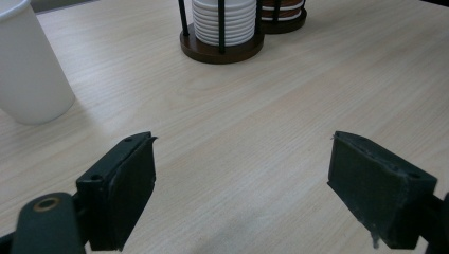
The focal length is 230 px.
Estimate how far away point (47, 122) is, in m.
0.21
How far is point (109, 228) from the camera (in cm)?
6.5
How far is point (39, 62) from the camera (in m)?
0.18
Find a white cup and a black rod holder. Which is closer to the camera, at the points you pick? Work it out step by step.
White cup: at (36, 93), depth ≈ 18.9 cm
Black rod holder: at (184, 30), depth ≈ 28.5 cm
Comparison: 18.9 < 28.5
Closer to the camera: white cup
